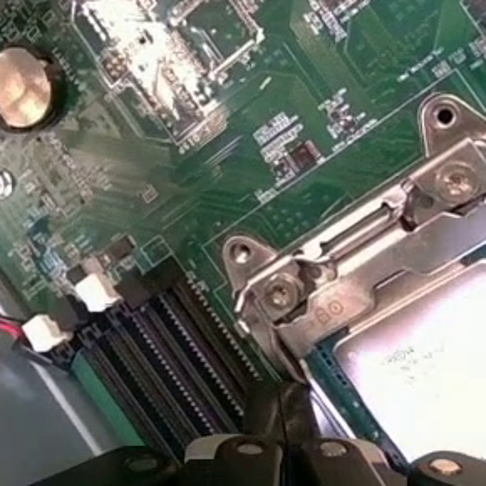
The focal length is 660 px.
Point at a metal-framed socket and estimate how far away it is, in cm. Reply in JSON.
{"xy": [359, 262], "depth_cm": 14.5}
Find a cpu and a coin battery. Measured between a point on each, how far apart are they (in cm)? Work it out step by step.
Cpu: at (475, 379), depth ≈ 14.2 cm
Coin battery: at (19, 89), depth ≈ 16.5 cm
Offset across the image ≈ 12.5 cm
Depth offset = 16.5 − 14.2 = 2.3 cm
Straight-line distance = √(offset across the image² + depth offset²) = √(12.5² + 2.3²) = 12.7 cm
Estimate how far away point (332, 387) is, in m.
0.158
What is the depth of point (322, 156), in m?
0.150
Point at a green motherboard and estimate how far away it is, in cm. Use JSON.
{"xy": [195, 36], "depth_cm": 15.3}
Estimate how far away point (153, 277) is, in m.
0.156
